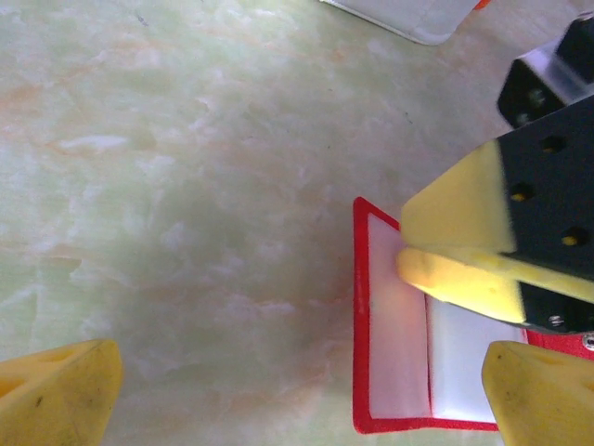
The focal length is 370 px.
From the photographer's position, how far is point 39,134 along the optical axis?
174 mm

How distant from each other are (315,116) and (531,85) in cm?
12.1

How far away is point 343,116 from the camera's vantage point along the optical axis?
250 mm

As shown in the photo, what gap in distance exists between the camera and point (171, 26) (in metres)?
0.224

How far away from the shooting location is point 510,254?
10.0 cm

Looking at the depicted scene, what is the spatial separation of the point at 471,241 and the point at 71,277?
0.160 meters

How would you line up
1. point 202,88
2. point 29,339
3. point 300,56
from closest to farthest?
point 29,339 < point 202,88 < point 300,56

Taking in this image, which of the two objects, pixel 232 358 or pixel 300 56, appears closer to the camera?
pixel 232 358

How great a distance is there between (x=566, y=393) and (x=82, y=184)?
0.193m

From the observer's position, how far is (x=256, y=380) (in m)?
0.172

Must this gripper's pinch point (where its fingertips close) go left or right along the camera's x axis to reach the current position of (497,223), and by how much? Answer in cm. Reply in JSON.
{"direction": "right", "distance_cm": 5.6}

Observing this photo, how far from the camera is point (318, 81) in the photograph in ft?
0.830

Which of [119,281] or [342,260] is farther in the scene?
[342,260]

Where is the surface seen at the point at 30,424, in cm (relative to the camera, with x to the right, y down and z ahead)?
(-4.7, 3.6, 6.4)

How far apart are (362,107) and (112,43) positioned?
0.532ft

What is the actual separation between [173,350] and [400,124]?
0.212 m

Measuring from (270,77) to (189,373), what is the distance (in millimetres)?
182

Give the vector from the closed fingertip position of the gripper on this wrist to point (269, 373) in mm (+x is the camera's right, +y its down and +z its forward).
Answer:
(-14, 43, 80)

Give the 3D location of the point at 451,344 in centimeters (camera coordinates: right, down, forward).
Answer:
(8.8, 6.9, 20.6)

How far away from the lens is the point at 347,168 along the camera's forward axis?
0.773ft

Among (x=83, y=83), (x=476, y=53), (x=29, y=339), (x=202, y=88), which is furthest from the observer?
(x=476, y=53)

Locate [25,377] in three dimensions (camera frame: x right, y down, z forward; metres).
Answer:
(-0.052, 0.030, 0.070)

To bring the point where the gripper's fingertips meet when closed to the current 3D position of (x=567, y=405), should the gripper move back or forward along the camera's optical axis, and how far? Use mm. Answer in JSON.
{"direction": "back", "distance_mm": 28}

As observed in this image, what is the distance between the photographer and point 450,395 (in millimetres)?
192

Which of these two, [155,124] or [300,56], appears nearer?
[155,124]

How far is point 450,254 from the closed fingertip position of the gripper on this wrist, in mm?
58

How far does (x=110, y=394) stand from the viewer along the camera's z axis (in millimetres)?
90
